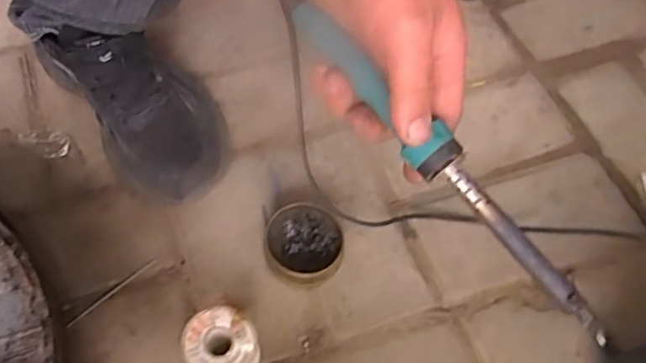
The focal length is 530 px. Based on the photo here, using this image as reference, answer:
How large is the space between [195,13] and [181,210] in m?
0.25

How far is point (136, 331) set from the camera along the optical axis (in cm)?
42.3

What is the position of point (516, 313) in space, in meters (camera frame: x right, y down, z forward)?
(0.155, 0.108, 0.455)

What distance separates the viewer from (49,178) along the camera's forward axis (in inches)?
19.13

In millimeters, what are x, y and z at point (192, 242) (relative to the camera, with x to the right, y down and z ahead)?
(-116, 55, 462)

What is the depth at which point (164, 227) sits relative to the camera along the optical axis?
1.531 ft

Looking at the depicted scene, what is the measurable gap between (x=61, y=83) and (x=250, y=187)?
9.16 inches

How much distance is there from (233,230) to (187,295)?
0.07 m

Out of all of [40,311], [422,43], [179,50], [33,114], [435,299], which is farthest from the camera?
[179,50]

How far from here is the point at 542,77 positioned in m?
0.60

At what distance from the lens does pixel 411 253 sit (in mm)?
475

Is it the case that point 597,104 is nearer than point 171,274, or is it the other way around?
point 171,274

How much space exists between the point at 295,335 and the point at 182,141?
19.0 cm

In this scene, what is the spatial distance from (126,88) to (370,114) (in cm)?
23.7

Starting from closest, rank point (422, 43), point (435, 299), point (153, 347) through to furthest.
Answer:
point (422, 43) → point (153, 347) → point (435, 299)

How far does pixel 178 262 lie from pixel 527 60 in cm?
41.6

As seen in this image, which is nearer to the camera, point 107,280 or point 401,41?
point 401,41

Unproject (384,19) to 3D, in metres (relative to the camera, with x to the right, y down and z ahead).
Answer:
(0.028, -0.077, 0.264)

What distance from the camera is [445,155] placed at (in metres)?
0.29

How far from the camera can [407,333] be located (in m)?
0.44

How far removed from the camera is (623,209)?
0.51m

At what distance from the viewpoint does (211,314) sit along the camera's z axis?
0.38 m

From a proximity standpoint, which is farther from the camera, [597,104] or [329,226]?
[597,104]
